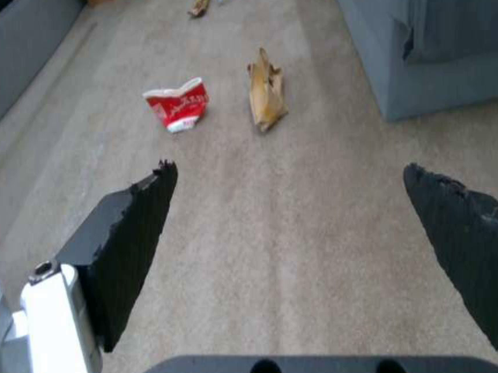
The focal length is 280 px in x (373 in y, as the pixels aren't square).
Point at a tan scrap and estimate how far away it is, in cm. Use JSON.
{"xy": [265, 89], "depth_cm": 65.1}
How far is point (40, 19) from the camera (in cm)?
123.8
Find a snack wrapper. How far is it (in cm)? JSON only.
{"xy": [201, 0], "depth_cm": 117.4}
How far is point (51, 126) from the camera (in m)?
0.91
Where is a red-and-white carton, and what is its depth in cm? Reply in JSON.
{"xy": [178, 104], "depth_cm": 71.2}
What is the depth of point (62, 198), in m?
0.70
